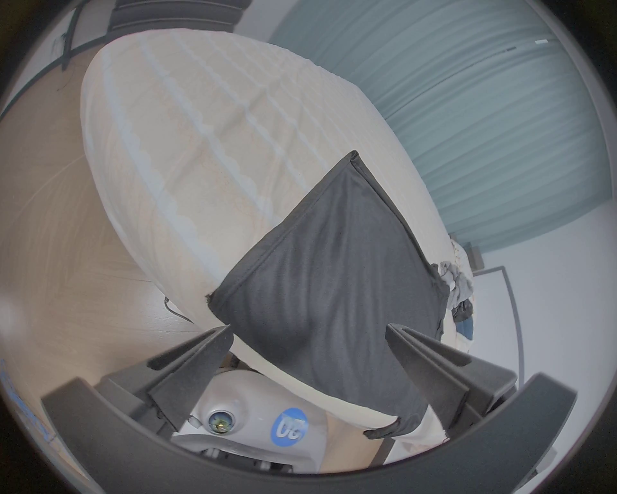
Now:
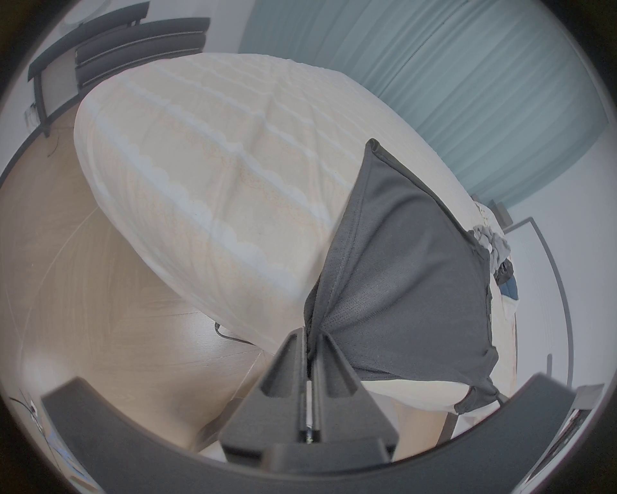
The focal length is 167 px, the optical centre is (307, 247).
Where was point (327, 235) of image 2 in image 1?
[264, 229]
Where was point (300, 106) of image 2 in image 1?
[291, 105]
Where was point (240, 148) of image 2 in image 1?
[211, 131]
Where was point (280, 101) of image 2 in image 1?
[273, 96]
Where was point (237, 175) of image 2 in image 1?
[198, 155]
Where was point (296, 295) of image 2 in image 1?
[215, 275]
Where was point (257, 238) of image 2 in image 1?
[195, 215]
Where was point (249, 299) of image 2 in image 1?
[175, 268]
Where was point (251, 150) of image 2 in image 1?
[220, 135]
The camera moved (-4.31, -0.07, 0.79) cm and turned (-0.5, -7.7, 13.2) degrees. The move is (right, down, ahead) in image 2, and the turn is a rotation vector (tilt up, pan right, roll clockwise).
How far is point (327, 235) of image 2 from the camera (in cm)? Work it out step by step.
Match in image 1: (264, 229)
Lens distortion: small
Corrected for the turn = (264, 229) rotated by (0.5, 7.7, -13.2) degrees = (284, 236)
Disparity in x = 284 - 327 = -43 px
Pixels from centre = 284 - 307 = -23 px
Depth = (focal length * move right - pixels from centre * move ahead) / disparity = (167 * (-4.31) - (-23) * 0.79) / (-43) = (-719.77 - (-18.17)) / (-43) = -701.6 / (-43) = 16.3 cm
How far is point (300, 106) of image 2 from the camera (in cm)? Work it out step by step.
Match in image 1: (291, 105)
Lens distortion: too large to triangulate
Depth by eye: about 25.3 cm
